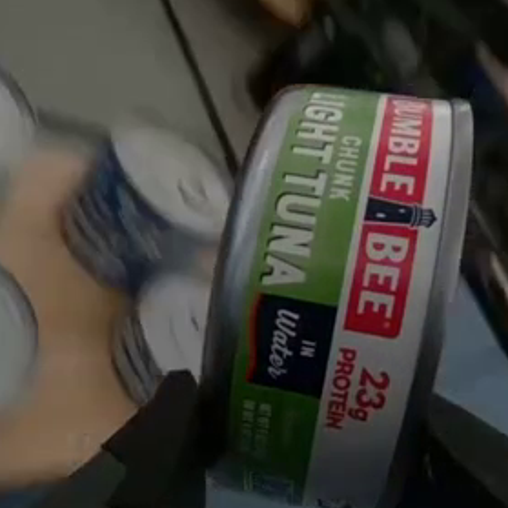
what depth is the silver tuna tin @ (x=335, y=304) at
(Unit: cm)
Approximately 8.2 centimetres.

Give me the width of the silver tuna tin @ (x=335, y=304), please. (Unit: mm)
Approximately 33 millimetres.

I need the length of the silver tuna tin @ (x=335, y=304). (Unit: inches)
Approximately 2.6 inches.

